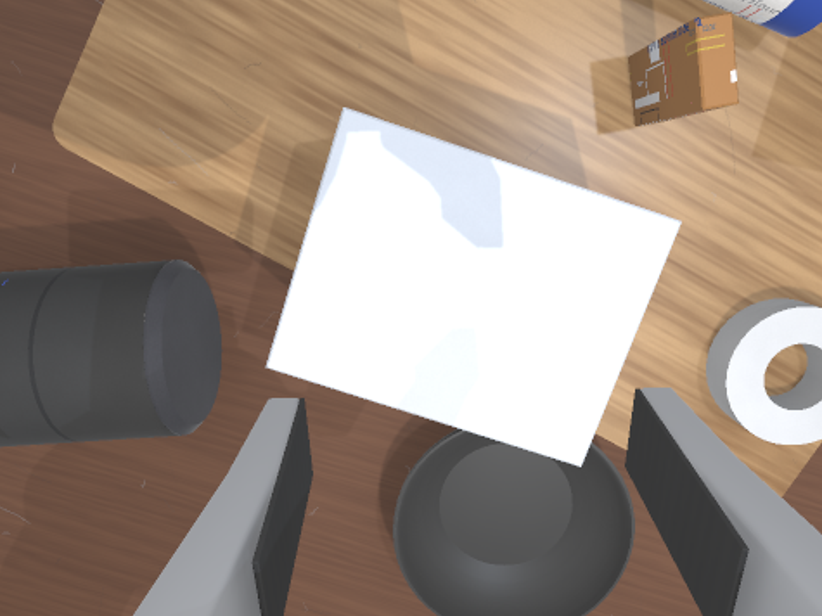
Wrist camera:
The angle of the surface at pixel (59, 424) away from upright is 57 deg.
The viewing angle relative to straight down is 12 deg.
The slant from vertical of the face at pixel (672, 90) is 0 deg.
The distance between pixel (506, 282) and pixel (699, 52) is 4.2 inches.
